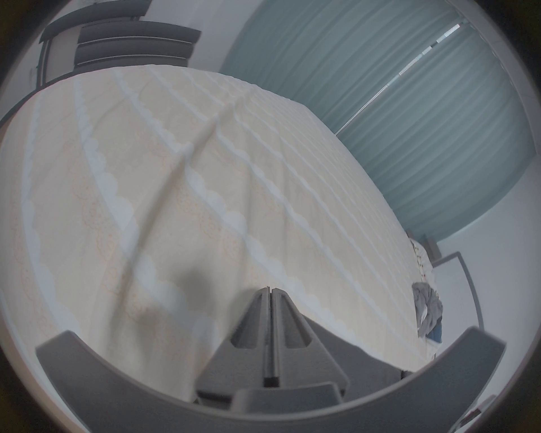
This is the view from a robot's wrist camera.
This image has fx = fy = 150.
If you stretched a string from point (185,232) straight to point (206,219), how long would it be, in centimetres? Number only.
2.1

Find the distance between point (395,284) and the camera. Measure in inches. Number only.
12.1

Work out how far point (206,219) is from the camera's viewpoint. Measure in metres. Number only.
0.117

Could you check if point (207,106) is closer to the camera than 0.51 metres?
Yes.

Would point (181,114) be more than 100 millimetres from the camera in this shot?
Yes.

